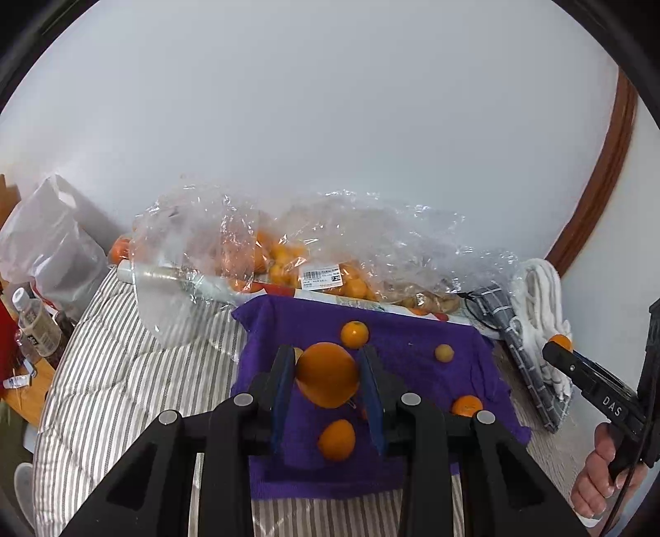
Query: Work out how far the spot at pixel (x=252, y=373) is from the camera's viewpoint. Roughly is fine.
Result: Around 212 mm
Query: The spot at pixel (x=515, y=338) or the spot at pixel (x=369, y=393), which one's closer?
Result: The spot at pixel (x=369, y=393)
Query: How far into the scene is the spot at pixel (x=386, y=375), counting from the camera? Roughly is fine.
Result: Around 93 mm
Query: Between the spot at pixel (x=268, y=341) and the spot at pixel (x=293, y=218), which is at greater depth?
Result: The spot at pixel (x=293, y=218)
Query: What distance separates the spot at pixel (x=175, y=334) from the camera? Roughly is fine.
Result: Around 250 mm
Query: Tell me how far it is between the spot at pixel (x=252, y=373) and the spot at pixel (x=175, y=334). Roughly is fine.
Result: Around 115 mm
